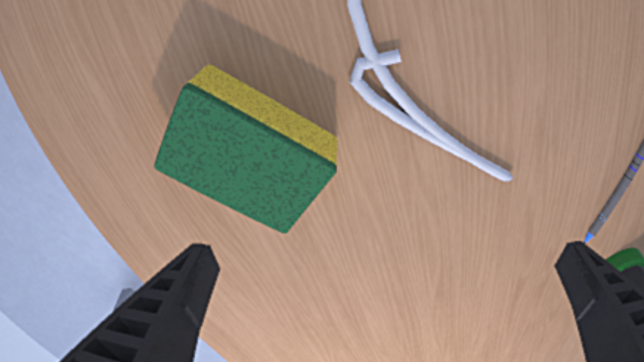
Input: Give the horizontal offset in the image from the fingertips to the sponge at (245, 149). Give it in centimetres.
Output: 6.6 left
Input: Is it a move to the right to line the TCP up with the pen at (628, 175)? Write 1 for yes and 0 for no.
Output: 1
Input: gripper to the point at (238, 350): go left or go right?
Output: left
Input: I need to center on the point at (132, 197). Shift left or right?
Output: left
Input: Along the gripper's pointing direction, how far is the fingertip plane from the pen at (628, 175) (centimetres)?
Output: 11.8
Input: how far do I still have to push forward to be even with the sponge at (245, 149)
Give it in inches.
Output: 3.0
